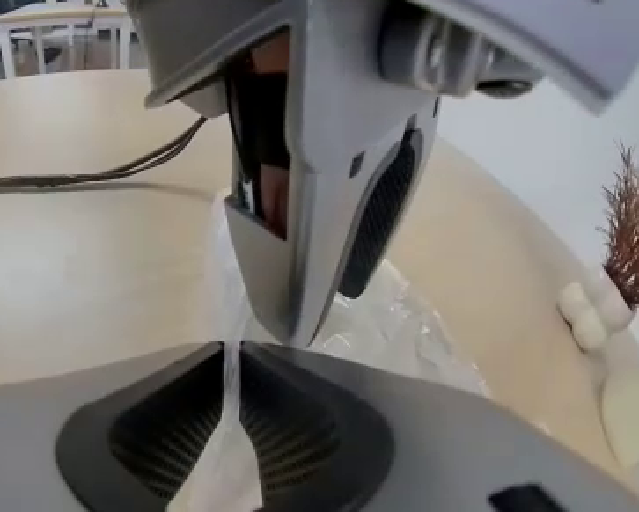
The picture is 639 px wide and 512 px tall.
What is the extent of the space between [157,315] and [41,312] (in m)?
0.069

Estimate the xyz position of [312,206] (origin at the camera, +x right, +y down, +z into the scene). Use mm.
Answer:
(-2, -12, 68)

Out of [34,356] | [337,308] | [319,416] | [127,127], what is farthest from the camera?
[127,127]

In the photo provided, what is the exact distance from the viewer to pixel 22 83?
0.183 m

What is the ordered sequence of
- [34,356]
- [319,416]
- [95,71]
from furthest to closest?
[95,71] > [34,356] > [319,416]

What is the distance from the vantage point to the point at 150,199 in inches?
6.96

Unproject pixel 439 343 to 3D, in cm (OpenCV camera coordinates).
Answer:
(9.5, 6.9, 21.5)

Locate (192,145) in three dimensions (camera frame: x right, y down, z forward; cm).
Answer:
(-13.0, -11.7, 24.3)

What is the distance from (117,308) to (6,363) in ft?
0.227

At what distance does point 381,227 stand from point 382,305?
0.298 ft

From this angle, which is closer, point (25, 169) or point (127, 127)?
point (25, 169)

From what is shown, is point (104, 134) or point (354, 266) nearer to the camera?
point (354, 266)

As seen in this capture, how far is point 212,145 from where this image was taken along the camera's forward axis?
0.838ft

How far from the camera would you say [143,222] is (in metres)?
0.163

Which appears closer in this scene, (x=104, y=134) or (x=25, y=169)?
(x=25, y=169)

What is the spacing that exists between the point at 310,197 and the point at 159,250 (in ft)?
0.453

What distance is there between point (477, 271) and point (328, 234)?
28.8 centimetres

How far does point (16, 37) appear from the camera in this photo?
1.303m

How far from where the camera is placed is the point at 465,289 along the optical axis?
0.275m

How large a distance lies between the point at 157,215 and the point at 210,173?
2.97 inches

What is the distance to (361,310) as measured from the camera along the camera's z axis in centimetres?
20.2

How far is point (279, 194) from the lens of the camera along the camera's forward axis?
0.276 ft

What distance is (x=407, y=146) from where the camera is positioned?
0.386 feet
